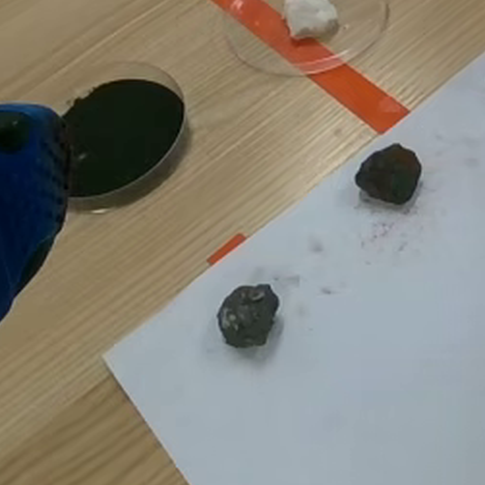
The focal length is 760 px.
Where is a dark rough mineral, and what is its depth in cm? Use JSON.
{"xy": [387, 176], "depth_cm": 33.4}
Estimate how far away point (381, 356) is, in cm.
29.8
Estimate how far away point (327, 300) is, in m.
0.317
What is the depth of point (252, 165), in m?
0.367
